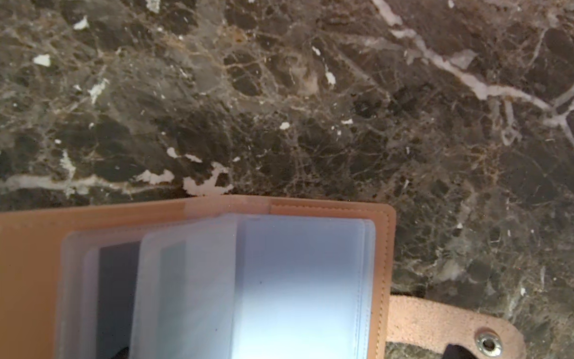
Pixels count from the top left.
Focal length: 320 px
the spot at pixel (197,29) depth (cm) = 13.6
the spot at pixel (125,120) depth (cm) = 13.5
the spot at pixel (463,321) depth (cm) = 16.0
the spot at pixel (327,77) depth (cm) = 14.4
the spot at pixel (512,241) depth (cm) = 16.1
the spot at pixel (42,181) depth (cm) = 13.2
